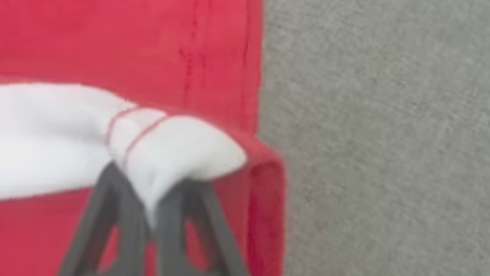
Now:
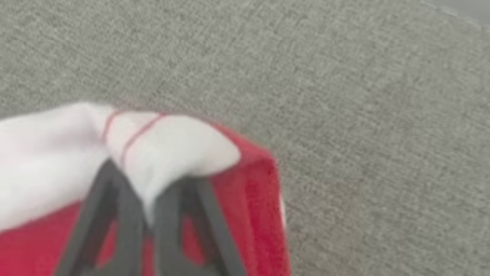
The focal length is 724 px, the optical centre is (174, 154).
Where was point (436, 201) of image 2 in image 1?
out of view
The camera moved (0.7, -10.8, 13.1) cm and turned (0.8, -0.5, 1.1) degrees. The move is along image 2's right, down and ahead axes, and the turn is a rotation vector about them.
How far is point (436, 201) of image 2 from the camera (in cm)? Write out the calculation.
Match in image 1: out of view, so can't triangulate
Depth by eye ≈ 15.8 cm
